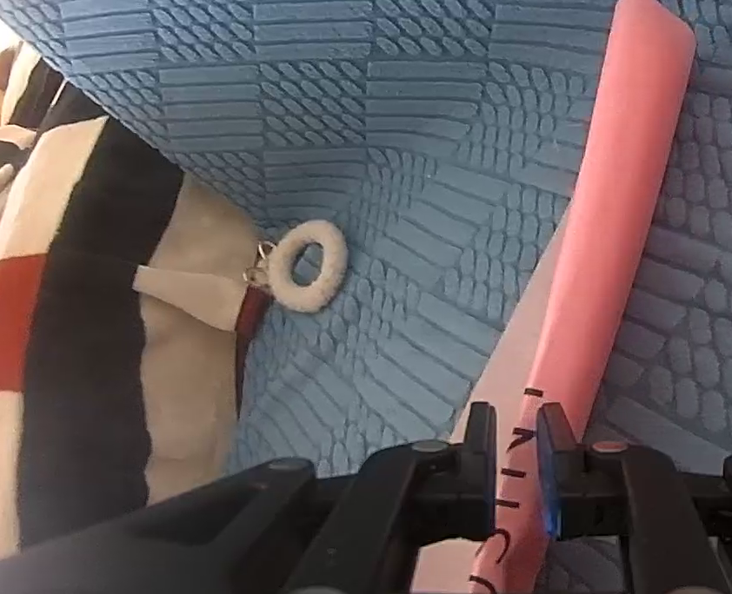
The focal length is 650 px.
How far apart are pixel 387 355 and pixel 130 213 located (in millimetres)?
209

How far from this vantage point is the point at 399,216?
0.33 meters

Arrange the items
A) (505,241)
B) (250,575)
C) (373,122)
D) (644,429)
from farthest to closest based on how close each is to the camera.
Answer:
1. (373,122)
2. (505,241)
3. (644,429)
4. (250,575)

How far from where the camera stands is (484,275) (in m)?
0.26

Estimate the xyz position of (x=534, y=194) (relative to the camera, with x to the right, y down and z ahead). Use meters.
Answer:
(0.069, -0.043, 0.261)

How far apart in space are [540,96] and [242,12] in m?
0.15

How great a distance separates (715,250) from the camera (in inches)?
7.34

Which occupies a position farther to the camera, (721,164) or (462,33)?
(462,33)

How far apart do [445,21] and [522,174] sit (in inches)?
3.01

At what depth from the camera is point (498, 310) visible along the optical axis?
0.25 m

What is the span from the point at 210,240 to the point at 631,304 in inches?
11.23

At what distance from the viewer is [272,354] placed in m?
0.38

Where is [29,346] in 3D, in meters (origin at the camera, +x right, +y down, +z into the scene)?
(-0.198, 0.029, 0.343)

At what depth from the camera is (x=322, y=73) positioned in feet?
0.99

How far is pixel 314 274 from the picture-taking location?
36.9 cm

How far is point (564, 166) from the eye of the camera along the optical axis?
253 mm

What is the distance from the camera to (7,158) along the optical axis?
589mm

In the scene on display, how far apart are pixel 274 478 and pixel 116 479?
307mm

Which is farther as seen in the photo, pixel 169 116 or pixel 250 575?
pixel 169 116

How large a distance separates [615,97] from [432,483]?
129 millimetres

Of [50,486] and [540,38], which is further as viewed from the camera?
[50,486]

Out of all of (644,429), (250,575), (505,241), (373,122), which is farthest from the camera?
(373,122)

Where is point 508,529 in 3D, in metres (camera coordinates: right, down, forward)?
(0.029, 0.051, 0.133)
